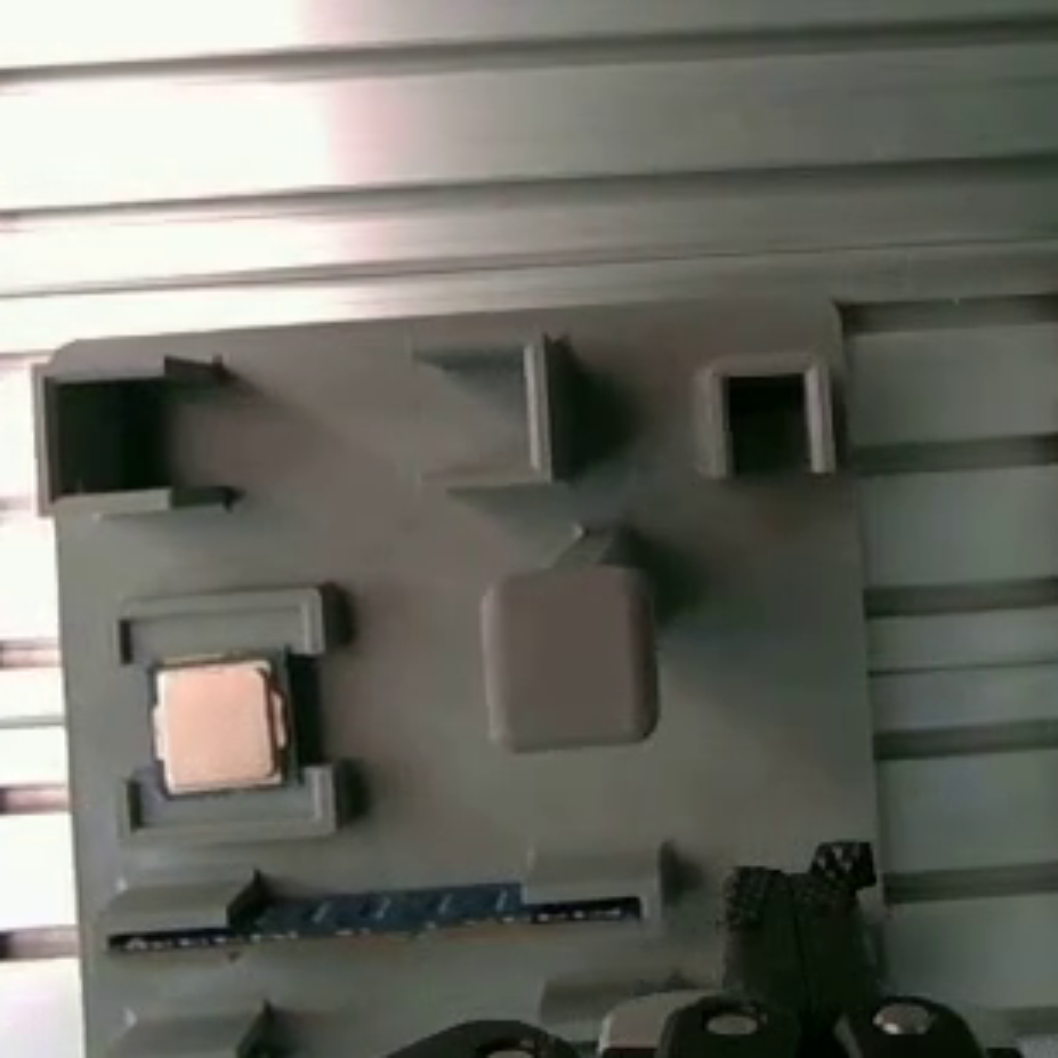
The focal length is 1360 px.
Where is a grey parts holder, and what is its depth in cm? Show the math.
Location: (289, 693)
Edges: (70, 729), (863, 673)
Span in pixels = sqrt((863 - 70)^2 + (729 - 673)^2) = 795 px
Physical span: about 21.7 cm
Depth = focal length * physical span / span in pixels = 1360 * 21.7 / 795 = 37.1 cm
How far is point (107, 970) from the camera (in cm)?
36.5
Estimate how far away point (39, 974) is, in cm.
37.1
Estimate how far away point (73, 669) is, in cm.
36.8
